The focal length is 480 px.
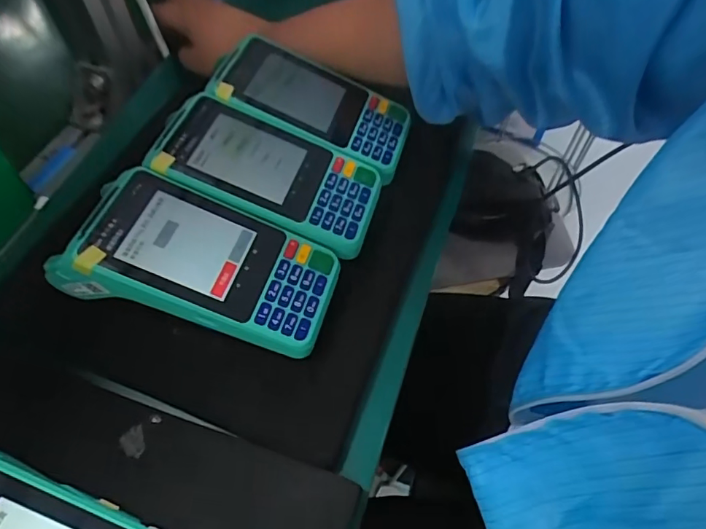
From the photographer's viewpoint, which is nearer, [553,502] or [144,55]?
[553,502]

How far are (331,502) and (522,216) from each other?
504 mm

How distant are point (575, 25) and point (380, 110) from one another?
153mm

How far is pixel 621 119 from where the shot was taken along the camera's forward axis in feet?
0.939

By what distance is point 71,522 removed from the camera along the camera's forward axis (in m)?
0.206

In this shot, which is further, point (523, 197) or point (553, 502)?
point (523, 197)

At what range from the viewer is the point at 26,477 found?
0.680 ft

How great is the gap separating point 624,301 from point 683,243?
3.6cm

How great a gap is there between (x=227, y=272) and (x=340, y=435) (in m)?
0.118

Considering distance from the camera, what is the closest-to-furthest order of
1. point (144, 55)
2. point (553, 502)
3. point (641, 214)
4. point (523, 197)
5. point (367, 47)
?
point (553, 502), point (641, 214), point (367, 47), point (144, 55), point (523, 197)

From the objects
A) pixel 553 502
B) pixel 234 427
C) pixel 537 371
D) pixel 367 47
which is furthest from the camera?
pixel 367 47

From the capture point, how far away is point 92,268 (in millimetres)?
263

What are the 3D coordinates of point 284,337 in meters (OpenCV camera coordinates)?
(-0.040, 0.042, 0.280)

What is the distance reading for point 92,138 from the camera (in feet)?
1.366

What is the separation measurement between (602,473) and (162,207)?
265 mm

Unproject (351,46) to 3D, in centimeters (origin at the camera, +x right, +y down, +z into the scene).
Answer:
(-0.1, -17.3, 38.2)

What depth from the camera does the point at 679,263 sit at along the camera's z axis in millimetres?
217

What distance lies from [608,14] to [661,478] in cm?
22.9

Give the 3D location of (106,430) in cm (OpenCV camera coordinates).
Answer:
(-13.9, 9.4, 27.2)

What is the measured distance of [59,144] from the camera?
405 mm

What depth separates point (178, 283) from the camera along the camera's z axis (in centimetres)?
27.7

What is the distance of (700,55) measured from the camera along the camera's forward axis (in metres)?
0.229

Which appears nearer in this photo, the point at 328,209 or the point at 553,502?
the point at 553,502
